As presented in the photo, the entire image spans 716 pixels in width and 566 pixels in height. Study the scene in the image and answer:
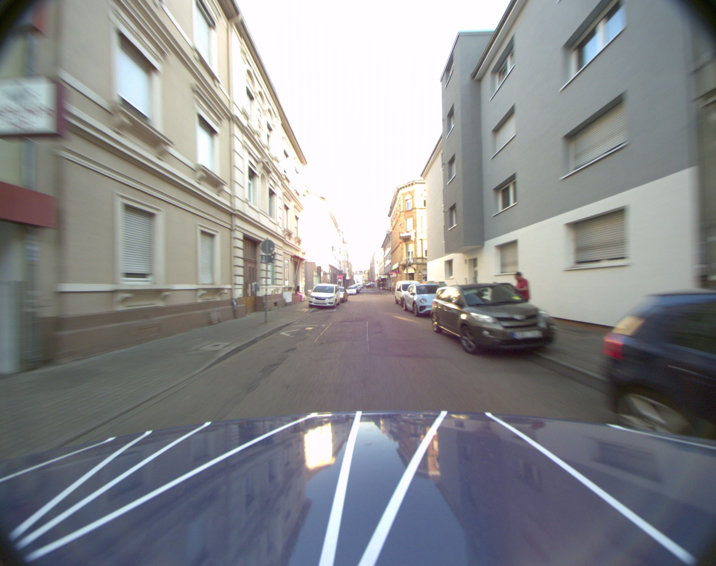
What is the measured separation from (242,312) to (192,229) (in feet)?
13.8

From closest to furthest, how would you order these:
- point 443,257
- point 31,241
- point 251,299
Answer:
point 31,241
point 251,299
point 443,257

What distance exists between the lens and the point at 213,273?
32.1 feet

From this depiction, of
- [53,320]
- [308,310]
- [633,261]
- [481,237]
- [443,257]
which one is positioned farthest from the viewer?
[443,257]

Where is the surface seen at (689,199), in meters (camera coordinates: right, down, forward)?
(6.07, -1.59, 4.62)

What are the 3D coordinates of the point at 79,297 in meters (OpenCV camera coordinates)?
(-5.67, 0.23, 5.09)

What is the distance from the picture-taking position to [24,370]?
13.8 ft

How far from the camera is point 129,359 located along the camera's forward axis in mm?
5459

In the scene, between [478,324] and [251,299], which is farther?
[251,299]

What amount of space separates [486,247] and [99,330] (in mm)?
14011

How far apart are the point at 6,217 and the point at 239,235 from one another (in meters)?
7.56

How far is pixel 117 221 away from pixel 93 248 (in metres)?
0.92

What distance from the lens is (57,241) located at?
4758 millimetres

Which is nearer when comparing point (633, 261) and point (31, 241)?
point (31, 241)

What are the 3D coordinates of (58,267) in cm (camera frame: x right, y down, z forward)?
(-571, -35, 477)

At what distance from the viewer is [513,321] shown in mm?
4992

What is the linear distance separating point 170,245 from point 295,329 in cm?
492

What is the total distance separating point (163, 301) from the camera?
7.11 metres

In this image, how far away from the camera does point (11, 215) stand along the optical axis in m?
4.03

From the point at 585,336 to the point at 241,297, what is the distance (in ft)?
43.0

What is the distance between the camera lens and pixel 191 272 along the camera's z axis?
332 inches

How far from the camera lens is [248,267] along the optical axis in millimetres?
12949

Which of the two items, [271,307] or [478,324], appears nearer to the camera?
[478,324]
